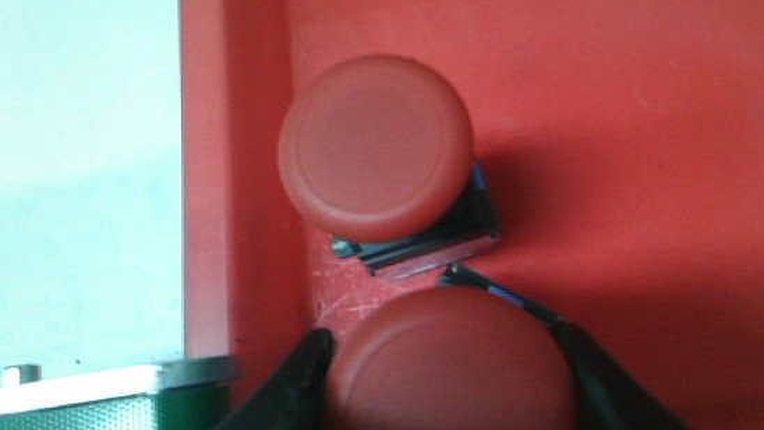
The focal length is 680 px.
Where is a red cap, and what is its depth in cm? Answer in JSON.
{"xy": [377, 140], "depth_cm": 13.6}
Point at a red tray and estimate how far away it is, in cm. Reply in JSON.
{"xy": [664, 48], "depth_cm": 21.4}
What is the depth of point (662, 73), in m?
0.212
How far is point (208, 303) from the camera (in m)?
0.173
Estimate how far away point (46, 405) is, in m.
0.136
